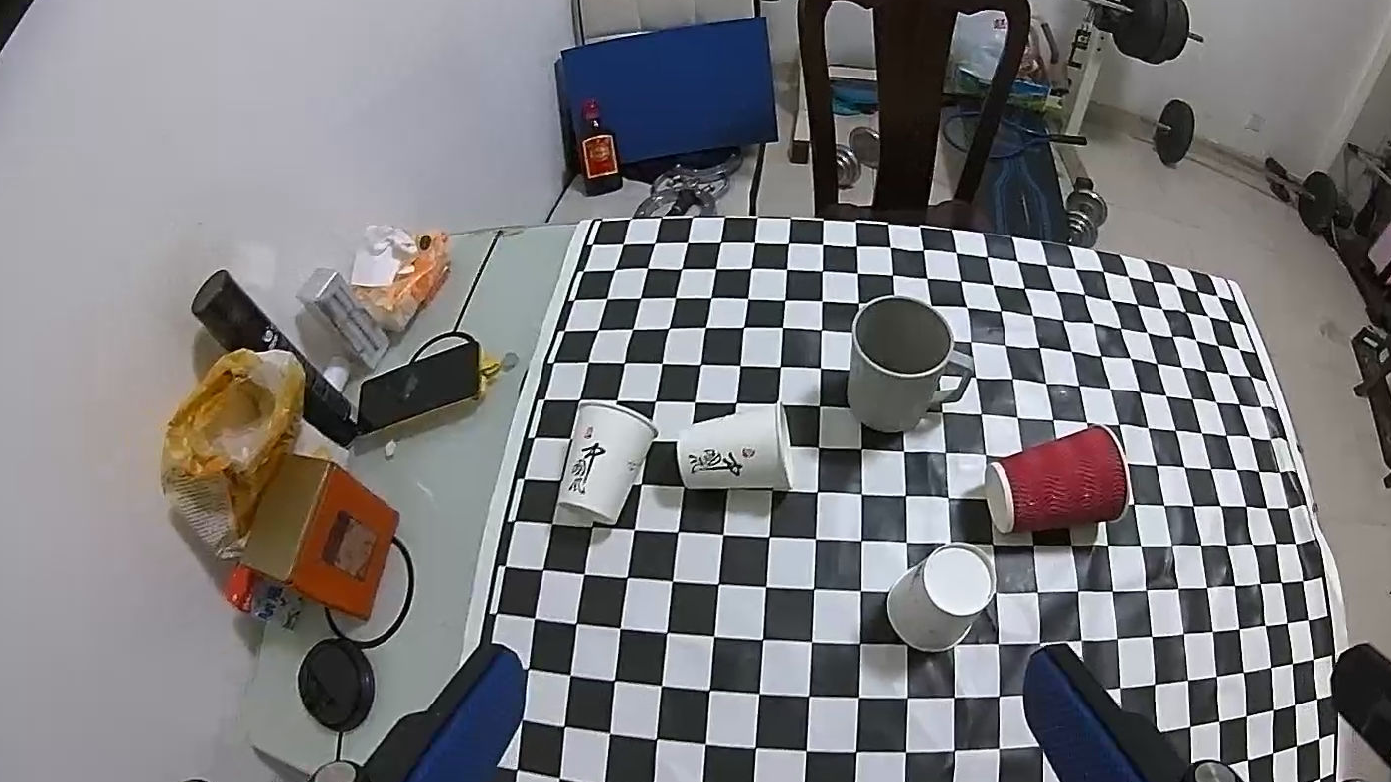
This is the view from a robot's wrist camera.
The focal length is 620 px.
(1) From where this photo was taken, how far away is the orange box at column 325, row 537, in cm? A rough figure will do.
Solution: Estimated at 41 cm.
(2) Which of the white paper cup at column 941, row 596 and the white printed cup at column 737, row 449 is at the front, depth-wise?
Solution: The white paper cup sits closer.
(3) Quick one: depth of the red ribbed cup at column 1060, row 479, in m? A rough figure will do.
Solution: Roughly 0.44 m from the viewpoint.
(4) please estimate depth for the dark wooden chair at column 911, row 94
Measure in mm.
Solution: Roughly 911 mm.
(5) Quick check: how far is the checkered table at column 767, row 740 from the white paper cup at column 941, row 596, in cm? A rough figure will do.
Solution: Straight line: 17 cm.
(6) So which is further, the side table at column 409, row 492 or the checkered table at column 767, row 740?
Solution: The side table, I'd say.
